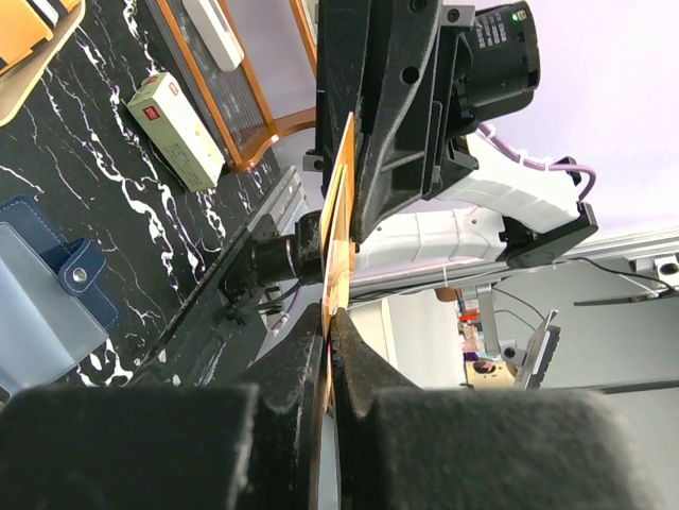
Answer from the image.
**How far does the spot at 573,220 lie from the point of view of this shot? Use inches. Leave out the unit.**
18.0

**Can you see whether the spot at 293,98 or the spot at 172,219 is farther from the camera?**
spot at 293,98

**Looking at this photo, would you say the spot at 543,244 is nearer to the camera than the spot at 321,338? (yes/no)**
no

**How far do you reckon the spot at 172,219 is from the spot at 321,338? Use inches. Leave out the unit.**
14.6

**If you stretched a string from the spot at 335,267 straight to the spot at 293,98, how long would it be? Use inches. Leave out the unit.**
25.9

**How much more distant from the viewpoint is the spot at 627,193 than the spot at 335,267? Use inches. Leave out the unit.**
23.6

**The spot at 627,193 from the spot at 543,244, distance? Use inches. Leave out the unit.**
15.6

